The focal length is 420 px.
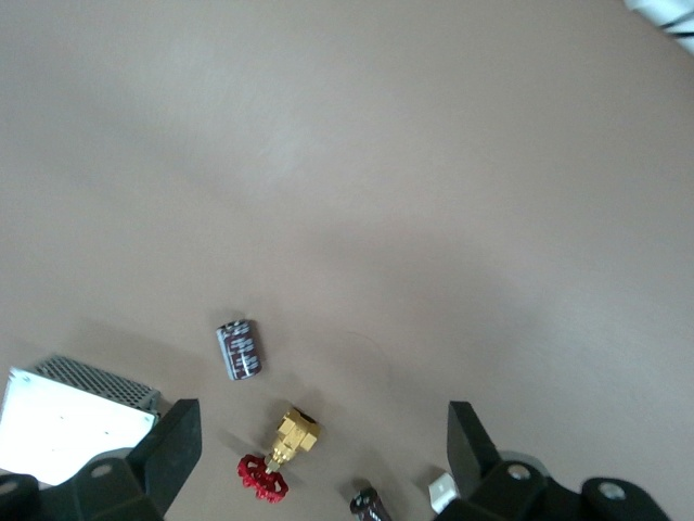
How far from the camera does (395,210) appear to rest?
0.36 m

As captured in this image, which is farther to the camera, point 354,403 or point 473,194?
point 354,403

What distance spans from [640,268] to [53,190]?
0.52 metres

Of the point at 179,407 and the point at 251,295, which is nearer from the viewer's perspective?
the point at 179,407

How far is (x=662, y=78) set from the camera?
0.34m

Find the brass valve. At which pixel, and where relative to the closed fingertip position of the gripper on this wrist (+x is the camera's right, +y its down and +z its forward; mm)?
(284,449), offset (-48, 102, 208)

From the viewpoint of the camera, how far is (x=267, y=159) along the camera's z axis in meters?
0.36

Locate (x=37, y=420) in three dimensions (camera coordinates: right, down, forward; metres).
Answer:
(-0.271, 0.135, 0.361)

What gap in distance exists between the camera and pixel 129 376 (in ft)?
1.29

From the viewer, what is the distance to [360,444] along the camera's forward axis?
1.300 feet

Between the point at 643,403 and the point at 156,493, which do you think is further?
the point at 643,403

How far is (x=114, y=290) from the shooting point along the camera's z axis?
0.38 m

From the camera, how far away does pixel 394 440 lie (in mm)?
394

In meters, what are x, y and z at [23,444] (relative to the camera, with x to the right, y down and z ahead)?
(-0.286, 0.157, 0.365)

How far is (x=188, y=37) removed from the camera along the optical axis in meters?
0.35

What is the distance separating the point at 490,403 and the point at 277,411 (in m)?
0.20

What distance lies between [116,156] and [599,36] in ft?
1.36

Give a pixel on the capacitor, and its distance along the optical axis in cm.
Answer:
(241,350), 36.4 cm

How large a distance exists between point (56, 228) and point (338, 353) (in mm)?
277
